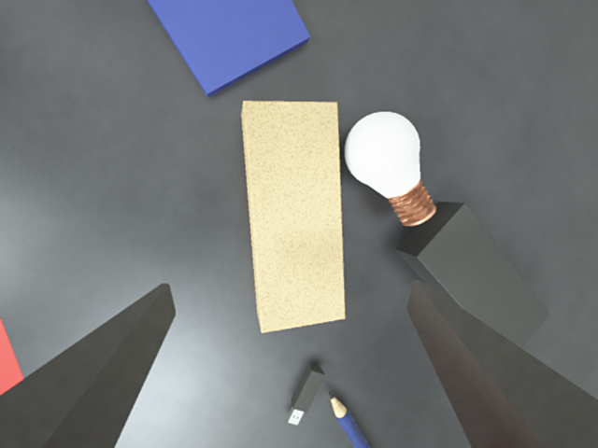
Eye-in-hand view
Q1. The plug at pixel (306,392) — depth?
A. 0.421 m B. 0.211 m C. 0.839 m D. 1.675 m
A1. B.

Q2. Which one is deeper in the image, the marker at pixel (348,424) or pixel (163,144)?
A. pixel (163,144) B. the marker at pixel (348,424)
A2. B.

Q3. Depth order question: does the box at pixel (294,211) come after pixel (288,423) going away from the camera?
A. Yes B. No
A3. B.

